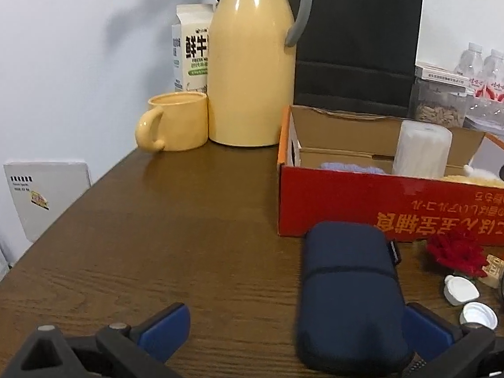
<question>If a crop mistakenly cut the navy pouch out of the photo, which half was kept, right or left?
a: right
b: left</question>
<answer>b</answer>
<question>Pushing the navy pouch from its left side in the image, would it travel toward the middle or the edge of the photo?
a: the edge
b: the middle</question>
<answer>a</answer>
